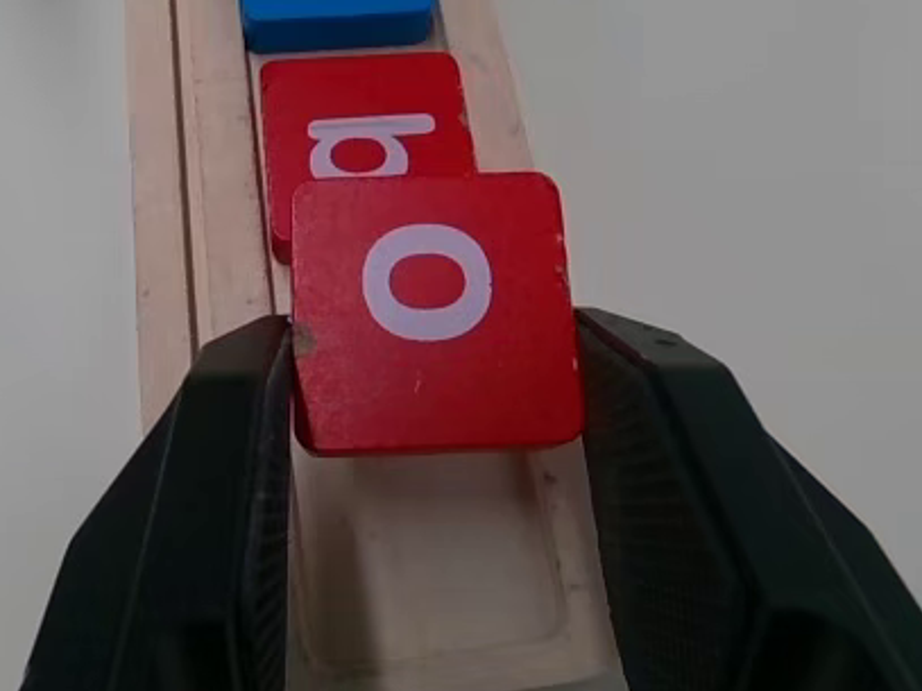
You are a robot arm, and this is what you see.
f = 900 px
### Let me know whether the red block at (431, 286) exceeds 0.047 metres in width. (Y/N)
N.

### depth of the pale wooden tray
0.108 metres.

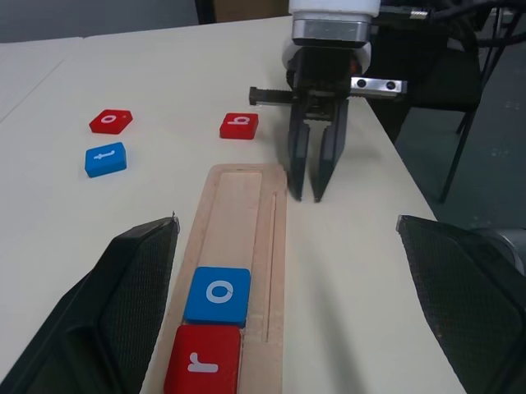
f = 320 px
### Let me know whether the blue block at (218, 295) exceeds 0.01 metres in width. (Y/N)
Y.

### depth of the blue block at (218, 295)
0.158 metres.

